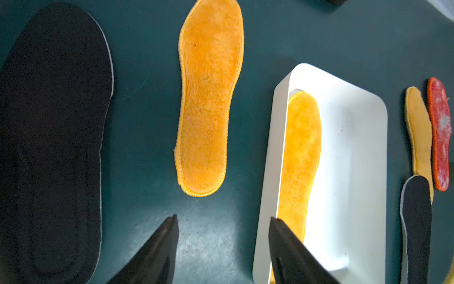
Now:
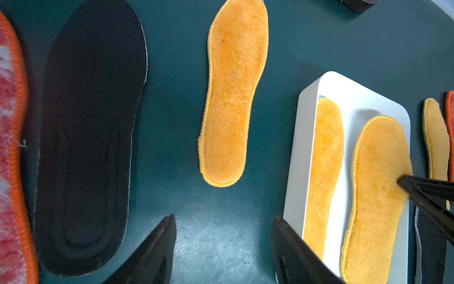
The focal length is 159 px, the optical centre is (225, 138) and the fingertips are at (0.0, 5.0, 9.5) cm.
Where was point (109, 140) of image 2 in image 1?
[75, 159]
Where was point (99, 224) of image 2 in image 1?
[71, 249]
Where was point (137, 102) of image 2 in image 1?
[104, 117]
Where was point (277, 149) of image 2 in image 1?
[258, 152]
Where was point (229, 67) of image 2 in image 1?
[203, 72]
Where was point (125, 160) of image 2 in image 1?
[95, 180]
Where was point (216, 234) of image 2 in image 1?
[200, 244]
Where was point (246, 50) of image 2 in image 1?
[220, 52]
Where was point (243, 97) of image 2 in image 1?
[220, 102]
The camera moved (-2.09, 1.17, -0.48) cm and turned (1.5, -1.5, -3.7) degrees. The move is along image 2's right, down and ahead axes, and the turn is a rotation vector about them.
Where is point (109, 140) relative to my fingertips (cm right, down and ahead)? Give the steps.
In image 1: (75, 159)
Lens distortion: small
Corrected for the turn = (75, 159) rotated by (-1.5, 1.5, 3.7) degrees = (81, 153)
Shift in x = 81 - 109 = -28 px
Pixels from centre = 81 - 225 = -144 px
Depth = (focal length * move right - pixels from centre * move ahead) / shift = (159 * (-2.09) - (-144) * (-0.48)) / (-28) = (-332.31 - 69.12) / (-28) = -401.43 / (-28) = 14.3 cm
Right of the camera = (x - centre x) * depth / focal length = (109 - 225) * 14.3 / 159 = -10.4 cm
Down from the camera = (y - centre y) * depth / focal length = (140 - 138) * 14.3 / 159 = 0.2 cm
Offset = (right, down, depth) - fingertips = (-10.4, 0.2, 14.3) - (0.0, 5.0, 9.5) = (-10.4, -4.8, 4.8) cm
Between the fingers? no
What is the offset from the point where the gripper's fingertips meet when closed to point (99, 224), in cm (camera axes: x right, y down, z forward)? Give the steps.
In image 1: (71, 249)
Lens distortion: small
Corrected for the turn = (71, 249) rotated by (-1.5, 1.5, 3.7) degrees = (69, 242)
Shift in x = 69 - 99 = -30 px
Pixels from centre = 69 - 225 = -156 px
Depth = (focal length * move right - pixels from centre * move ahead) / shift = (159 * (-2.09) - (-156) * (-0.48)) / (-30) = (-332.31 - 74.88) / (-30) = -407.19 / (-30) = 13.6 cm
Right of the camera: about -10.7 cm
Down from the camera: about 7.0 cm
Offset = (right, down, depth) - fingertips = (-10.7, 7.0, 13.6) - (0.0, 5.0, 9.5) = (-10.7, 2.0, 4.1) cm
Between the fingers? no
